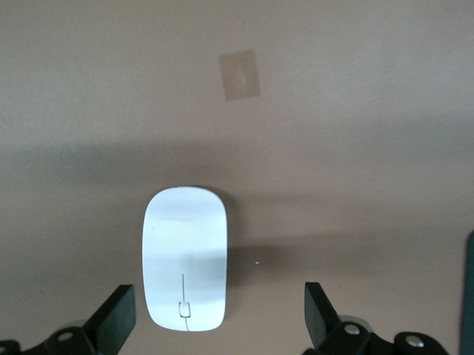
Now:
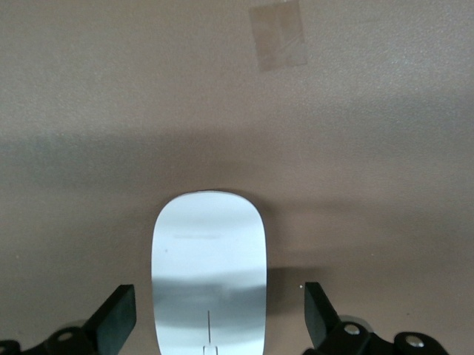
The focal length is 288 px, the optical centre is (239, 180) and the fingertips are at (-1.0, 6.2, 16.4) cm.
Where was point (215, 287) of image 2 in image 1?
[188, 257]
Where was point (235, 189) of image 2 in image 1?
[207, 186]
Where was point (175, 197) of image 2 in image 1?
[162, 190]
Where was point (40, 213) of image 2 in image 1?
[61, 199]
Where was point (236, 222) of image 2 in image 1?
[206, 210]
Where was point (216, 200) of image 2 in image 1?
[192, 193]
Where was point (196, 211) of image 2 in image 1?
[177, 201]
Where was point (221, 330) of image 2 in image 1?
[192, 290]
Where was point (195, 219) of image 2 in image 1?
[175, 206]
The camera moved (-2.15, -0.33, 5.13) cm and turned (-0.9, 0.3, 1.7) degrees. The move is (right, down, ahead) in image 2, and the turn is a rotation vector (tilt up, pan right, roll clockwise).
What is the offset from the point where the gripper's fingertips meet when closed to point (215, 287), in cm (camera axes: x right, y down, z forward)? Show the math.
Match in image 1: (188, 257)
Lens distortion: small
Without the rotation = (188, 257) rotated by (0.9, -0.3, -1.7) degrees = (189, 254)
Parallax in y = 254 - 287 = -33 px
Pixels from centre = 254 - 180 = 74 px
Depth = (focal length * move down - pixels from centre * move ahead) / parallax = (288 * (-0.33) - 74 * 5.13) / (-33) = (-95.04 - 379.62) / (-33) = -474.66 / (-33) = 14.4 cm
Right of the camera = (x - centre x) * depth / focal length = (215 - 239) * 14.4 / 288 = -1.2 cm
Down from the camera = (y - centre y) * depth / focal length = (287 - 180) * 14.4 / 288 = 5.3 cm
Offset = (right, down, depth) - fingertips = (-1.2, 5.3, 14.4) - (-1.0, 6.2, 16.4) = (-0.2, -0.9, -2.0) cm
Between the fingers? maybe
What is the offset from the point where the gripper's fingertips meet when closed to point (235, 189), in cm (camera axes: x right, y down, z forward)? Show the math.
Match in image 1: (207, 186)
Lens distortion: small
Without the rotation = (207, 186) rotated by (0.9, -0.3, -1.7) degrees = (206, 182)
Parallax in x = 206 - 235 = -29 px
Pixels from centre = 206 - 239 = -33 px
Depth = (focal length * move right - pixels from centre * move ahead) / parallax = (288 * (-2.15) - (-33) * 5.13) / (-29) = (-619.2 - (-169.29)) / (-29) = -449.91 / (-29) = 15.5 cm
Right of the camera = (x - centre x) * depth / focal length = (235 - 239) * 15.5 / 288 = -0.2 cm
Down from the camera = (y - centre y) * depth / focal length = (189 - 180) * 15.5 / 288 = 0.5 cm
Offset = (right, down, depth) - fingertips = (-0.2, 0.5, 15.5) - (-1.0, 6.2, 16.4) = (0.8, -5.7, -0.9) cm
Between the fingers? no
